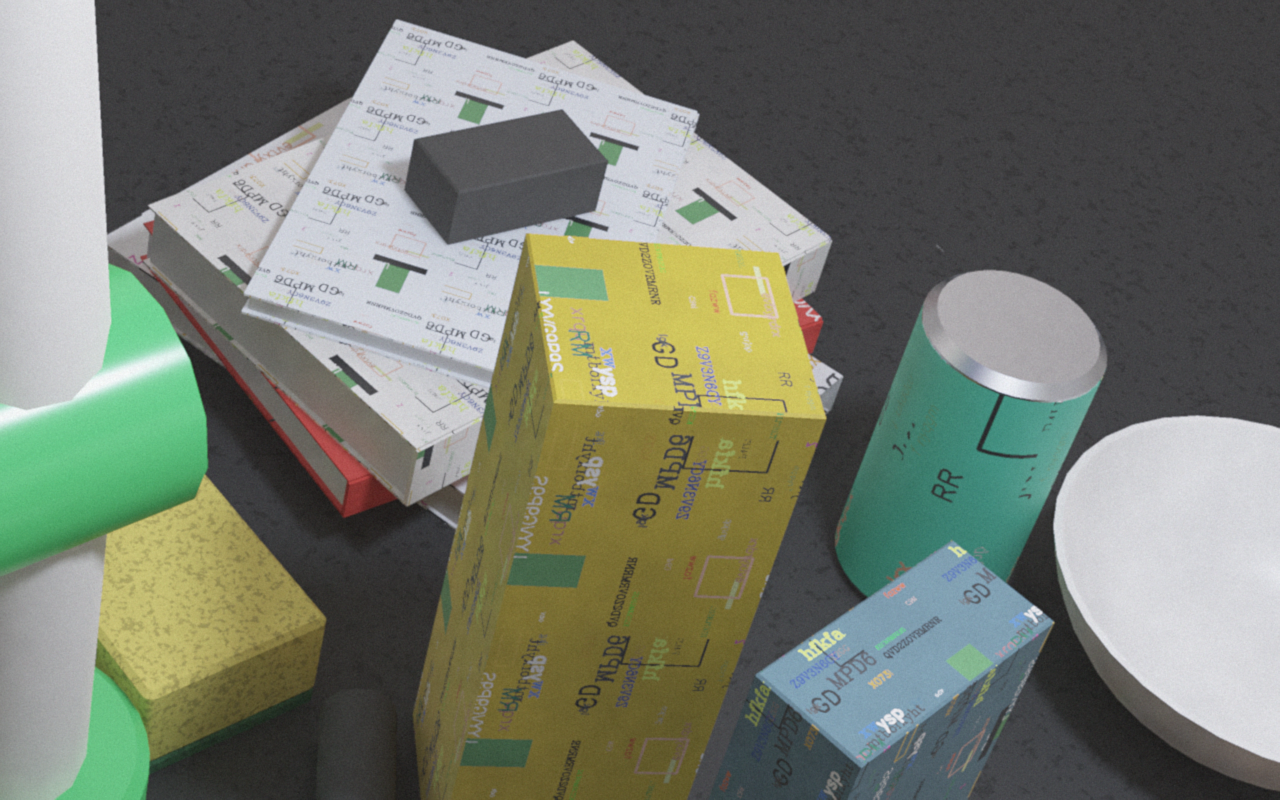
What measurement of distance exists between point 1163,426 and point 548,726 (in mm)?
318

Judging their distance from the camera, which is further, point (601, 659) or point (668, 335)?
point (601, 659)

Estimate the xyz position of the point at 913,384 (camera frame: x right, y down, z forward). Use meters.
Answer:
(0.094, -0.005, 0.824)

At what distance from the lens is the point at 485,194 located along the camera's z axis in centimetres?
85.5

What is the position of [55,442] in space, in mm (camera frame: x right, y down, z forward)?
(-145, 11, 593)

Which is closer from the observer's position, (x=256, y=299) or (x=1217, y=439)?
(x=256, y=299)

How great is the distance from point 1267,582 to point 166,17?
1.730ft

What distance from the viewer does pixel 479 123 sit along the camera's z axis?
922mm

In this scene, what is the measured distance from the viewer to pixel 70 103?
0.56 meters

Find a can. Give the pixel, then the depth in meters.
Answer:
(971,427), 0.810 meters

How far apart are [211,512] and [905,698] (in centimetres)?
28.1

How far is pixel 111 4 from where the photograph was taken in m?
1.05

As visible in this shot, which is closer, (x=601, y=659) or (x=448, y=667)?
(x=601, y=659)

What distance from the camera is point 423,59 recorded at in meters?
0.94

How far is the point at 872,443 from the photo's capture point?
86.0 cm

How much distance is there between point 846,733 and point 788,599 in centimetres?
28.4

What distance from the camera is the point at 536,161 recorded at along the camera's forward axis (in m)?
0.87

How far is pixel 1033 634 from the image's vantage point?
62.8cm
